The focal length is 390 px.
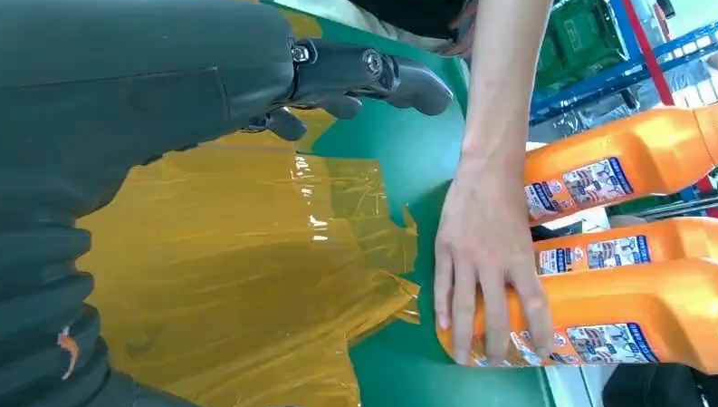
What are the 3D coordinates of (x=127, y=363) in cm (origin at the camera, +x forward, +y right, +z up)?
(21.2, -12.8, -8.9)

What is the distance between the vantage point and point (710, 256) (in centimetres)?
31.4

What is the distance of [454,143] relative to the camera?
55.8cm

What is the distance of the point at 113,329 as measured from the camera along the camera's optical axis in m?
0.212

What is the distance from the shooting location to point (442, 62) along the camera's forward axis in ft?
1.845

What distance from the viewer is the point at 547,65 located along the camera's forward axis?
86.55 inches

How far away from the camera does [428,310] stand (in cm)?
41.5

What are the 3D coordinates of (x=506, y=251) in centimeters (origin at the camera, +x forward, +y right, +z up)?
(33.7, 12.9, -4.2)

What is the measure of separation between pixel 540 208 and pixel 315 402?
315 millimetres

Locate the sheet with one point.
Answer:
(246, 263)

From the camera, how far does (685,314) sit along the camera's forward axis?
0.257m

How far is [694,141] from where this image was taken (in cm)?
33.2

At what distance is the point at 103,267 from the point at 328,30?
1.066 ft
